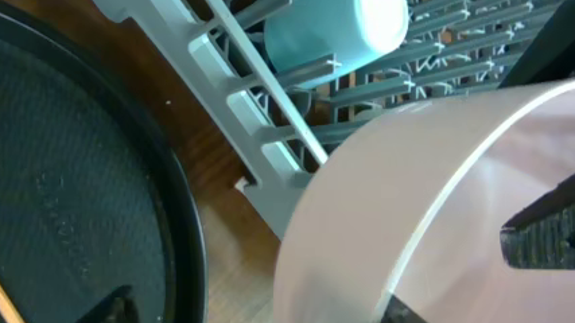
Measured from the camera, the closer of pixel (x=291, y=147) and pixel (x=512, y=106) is pixel (x=512, y=106).
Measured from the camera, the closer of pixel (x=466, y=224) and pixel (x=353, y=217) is pixel (x=353, y=217).
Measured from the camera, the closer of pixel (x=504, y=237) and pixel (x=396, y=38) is pixel (x=504, y=237).
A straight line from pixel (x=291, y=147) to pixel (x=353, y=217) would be 20.4 centimetres long.
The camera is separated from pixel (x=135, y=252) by 29.0 centimetres.
